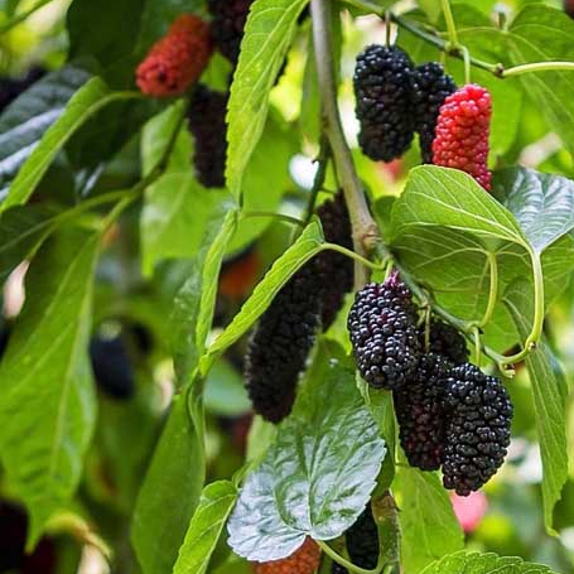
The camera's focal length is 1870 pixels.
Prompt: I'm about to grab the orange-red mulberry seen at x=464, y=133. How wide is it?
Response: 0.4 inches

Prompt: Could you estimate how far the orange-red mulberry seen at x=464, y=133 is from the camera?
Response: 13.0 inches

